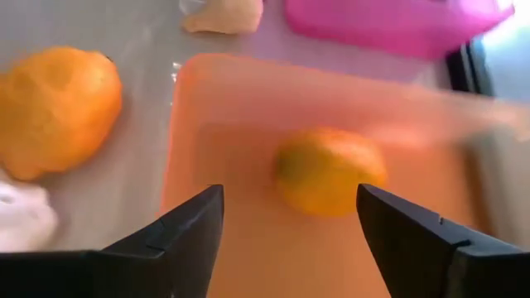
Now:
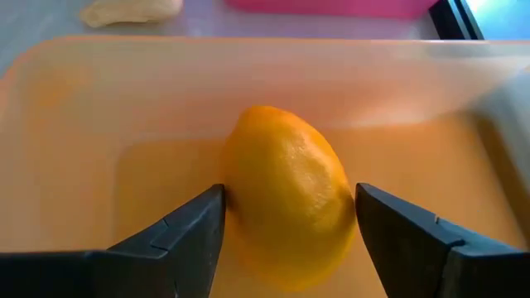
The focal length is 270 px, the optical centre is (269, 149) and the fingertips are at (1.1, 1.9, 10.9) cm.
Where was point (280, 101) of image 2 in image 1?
[320, 112]
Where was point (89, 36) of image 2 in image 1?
[212, 54]
